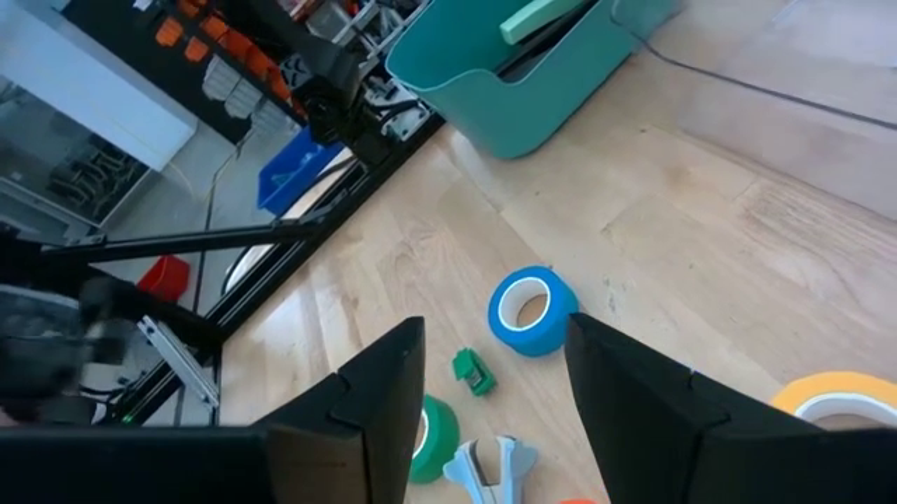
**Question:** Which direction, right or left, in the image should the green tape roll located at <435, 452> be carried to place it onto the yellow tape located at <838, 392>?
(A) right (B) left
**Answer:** (A) right

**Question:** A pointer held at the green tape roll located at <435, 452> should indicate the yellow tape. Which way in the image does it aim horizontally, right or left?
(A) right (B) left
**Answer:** (A) right

